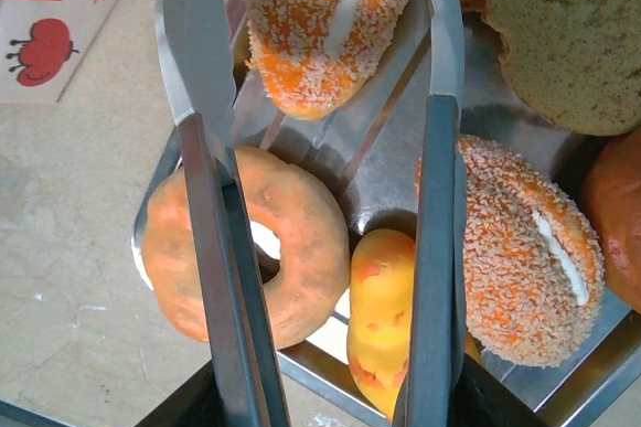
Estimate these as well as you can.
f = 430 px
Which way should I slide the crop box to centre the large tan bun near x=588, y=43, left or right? right
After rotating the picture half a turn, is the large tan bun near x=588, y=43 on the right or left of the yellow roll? left
